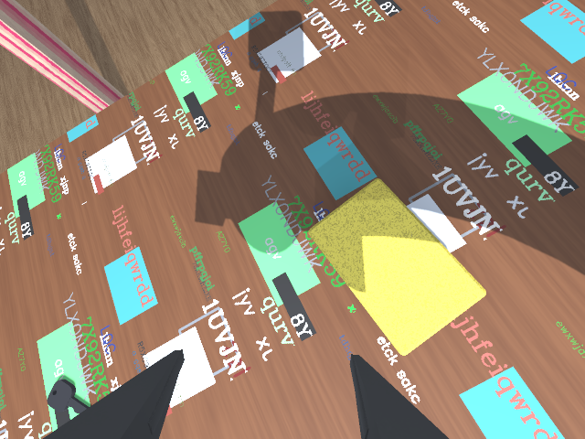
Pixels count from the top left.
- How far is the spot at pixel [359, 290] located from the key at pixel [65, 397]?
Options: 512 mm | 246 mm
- 246 mm
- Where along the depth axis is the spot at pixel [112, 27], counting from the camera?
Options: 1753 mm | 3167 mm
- 1753 mm
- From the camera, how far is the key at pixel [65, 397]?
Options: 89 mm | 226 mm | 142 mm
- 226 mm
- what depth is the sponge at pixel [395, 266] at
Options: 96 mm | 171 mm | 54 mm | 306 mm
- 171 mm
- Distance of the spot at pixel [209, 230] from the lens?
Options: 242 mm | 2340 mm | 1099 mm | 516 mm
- 242 mm
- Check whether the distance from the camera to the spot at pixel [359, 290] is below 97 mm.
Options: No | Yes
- No
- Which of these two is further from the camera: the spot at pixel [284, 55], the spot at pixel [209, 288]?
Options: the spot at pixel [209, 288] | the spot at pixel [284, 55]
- the spot at pixel [284, 55]
